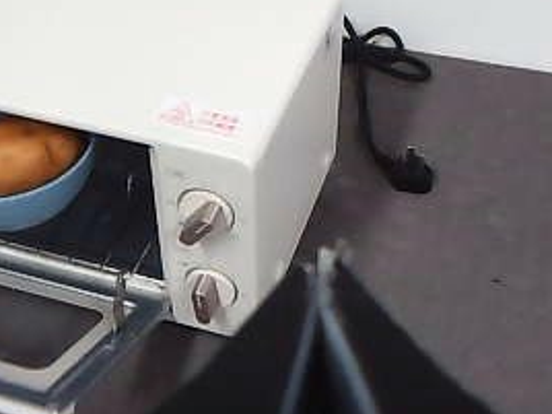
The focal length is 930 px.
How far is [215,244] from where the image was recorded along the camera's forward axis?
0.601 metres

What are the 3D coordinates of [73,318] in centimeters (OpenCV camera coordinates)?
(-15.0, 8.1, 71.2)

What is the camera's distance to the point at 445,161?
33.04 inches

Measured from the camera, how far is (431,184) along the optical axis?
81.8 centimetres

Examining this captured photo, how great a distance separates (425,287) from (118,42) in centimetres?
30.8

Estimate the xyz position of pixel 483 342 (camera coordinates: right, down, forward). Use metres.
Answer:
(0.156, 0.102, 0.706)

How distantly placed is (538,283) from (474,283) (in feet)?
0.169

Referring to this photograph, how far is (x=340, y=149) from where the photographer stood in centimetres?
85.0

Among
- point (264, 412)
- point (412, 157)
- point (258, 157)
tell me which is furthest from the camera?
point (412, 157)

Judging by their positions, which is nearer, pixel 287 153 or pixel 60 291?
pixel 287 153

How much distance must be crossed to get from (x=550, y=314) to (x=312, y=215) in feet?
0.686

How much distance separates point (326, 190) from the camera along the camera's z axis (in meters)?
0.812

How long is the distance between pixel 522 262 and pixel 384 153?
6.46 inches

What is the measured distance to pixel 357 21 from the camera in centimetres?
95.5

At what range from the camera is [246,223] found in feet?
1.903

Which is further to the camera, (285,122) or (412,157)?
(412,157)

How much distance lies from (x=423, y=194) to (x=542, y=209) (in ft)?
0.341

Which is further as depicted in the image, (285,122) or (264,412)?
(285,122)

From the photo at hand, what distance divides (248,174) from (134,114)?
0.082 meters

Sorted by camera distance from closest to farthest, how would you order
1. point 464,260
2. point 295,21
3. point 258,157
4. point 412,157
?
point 258,157 < point 295,21 < point 464,260 < point 412,157

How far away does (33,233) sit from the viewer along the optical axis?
26.72 inches

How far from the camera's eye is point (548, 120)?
884 mm

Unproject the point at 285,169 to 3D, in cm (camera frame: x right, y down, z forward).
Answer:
(0.6, -2.5, 62.6)
